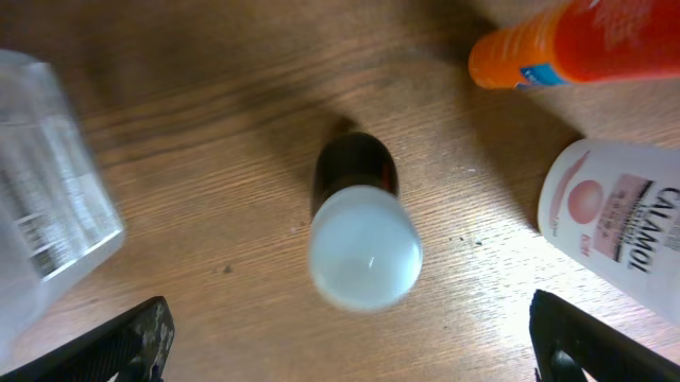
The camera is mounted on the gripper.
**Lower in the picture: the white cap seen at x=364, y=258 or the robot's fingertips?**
the robot's fingertips

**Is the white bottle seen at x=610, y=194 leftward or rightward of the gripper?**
right

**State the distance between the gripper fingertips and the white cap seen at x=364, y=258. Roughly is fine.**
~2 centimetres

